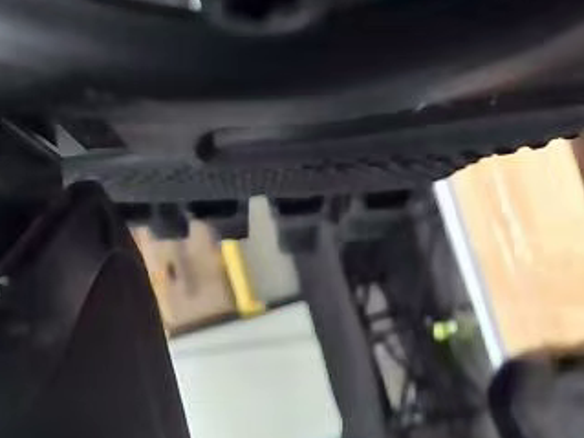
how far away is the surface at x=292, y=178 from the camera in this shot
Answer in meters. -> Roughly 0.096 m
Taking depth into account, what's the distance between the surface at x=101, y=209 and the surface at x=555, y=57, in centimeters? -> Roughly 6.1 cm
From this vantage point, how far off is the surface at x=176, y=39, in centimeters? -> Roughly 6.2 cm
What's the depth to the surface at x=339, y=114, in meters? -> Roughly 0.071 m
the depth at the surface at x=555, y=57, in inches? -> Roughly 2.7 in
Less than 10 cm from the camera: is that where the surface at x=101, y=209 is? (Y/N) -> Y
